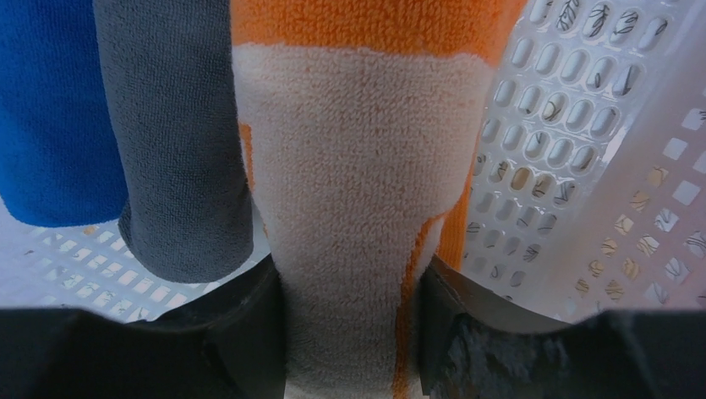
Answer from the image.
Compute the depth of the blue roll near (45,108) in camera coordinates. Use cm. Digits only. 15.7
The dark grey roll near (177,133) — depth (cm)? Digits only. 13.8
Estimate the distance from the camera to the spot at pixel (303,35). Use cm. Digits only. 7.3
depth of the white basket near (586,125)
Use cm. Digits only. 14.4
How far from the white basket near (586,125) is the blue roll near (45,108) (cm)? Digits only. 22.5
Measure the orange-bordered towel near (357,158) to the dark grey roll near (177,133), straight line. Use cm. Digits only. 8.9
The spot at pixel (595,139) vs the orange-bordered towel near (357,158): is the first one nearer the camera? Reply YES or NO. NO.
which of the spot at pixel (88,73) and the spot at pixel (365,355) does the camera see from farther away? spot at pixel (88,73)
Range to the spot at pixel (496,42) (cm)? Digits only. 8.0
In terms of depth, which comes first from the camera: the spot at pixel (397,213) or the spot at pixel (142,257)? spot at pixel (397,213)
